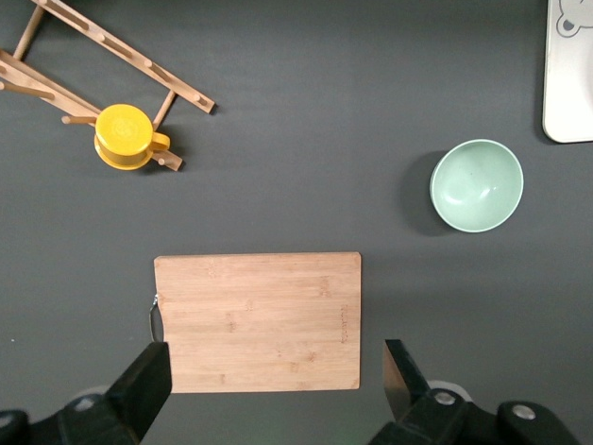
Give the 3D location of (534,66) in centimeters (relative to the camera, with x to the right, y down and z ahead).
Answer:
(36.4, -23.8, 55.1)

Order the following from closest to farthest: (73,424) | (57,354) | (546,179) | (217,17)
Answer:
(73,424) → (217,17) → (546,179) → (57,354)

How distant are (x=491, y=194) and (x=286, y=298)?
361 millimetres

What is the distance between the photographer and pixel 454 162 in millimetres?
564

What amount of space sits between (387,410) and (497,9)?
0.67 metres

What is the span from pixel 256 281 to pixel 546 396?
55.5cm

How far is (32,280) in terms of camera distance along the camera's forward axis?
0.60 metres

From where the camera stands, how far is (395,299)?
60.9 centimetres

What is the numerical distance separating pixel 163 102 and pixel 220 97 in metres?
0.09

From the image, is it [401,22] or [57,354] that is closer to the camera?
[401,22]

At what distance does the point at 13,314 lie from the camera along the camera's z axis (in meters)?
0.61

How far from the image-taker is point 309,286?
0.59m

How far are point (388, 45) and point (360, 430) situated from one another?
646 millimetres

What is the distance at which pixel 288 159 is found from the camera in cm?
57.4

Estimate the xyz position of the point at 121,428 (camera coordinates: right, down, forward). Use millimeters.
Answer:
(-42, 50, 88)

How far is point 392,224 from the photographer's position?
0.59 metres

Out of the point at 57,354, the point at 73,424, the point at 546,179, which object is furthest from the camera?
the point at 57,354

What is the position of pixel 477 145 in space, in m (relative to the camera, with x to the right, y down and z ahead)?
(0.266, -0.114, 0.533)

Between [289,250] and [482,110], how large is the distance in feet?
1.22

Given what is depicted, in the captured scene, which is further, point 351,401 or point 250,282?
point 351,401

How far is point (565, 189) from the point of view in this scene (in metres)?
0.58

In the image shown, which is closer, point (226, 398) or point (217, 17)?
point (217, 17)

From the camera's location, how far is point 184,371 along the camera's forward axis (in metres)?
0.62
